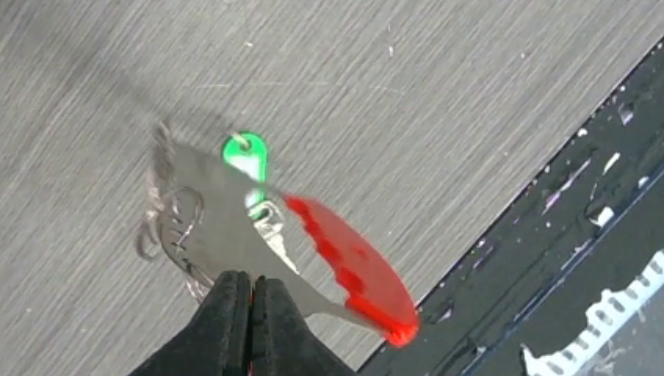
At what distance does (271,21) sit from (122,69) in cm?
7.2

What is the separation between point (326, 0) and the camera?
320mm

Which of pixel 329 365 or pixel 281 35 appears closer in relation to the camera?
pixel 329 365

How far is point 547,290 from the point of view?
0.419 metres

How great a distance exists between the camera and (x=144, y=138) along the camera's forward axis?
0.317 metres

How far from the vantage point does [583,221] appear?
41.1 centimetres

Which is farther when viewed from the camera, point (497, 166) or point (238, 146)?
point (497, 166)

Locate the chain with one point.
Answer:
(171, 220)

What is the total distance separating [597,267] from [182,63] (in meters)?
0.275

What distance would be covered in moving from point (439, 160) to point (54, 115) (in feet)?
0.648

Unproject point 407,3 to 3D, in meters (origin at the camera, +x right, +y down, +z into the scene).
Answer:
(0.036, -0.088, 0.333)

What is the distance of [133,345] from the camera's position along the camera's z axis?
35.4 centimetres

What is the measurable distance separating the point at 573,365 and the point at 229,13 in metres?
0.313

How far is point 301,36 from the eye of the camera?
323mm

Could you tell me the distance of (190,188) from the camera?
0.325m

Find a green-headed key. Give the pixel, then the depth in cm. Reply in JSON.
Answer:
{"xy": [245, 152], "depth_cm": 33.3}

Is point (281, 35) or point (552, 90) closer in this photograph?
point (281, 35)

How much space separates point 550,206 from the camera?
1.313ft

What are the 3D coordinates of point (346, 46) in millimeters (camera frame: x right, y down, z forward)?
(6, -68, 331)
